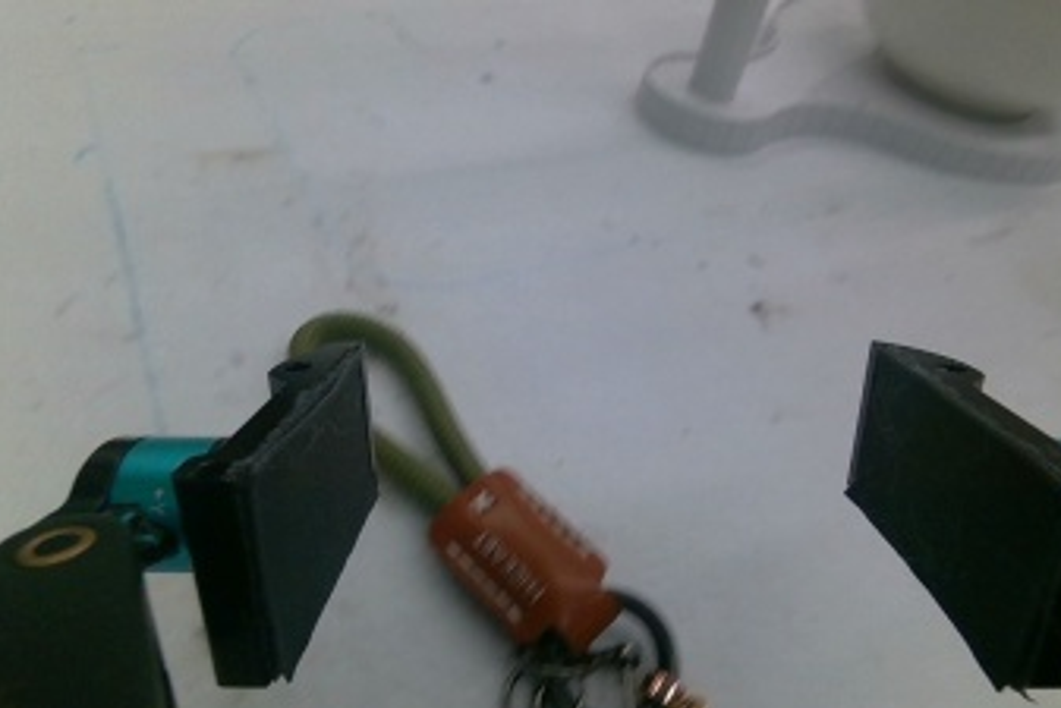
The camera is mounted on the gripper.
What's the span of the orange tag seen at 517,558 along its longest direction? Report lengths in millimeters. 39 mm
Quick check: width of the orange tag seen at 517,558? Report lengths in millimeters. 23 mm
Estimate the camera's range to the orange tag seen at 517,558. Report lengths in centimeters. 13.6 cm
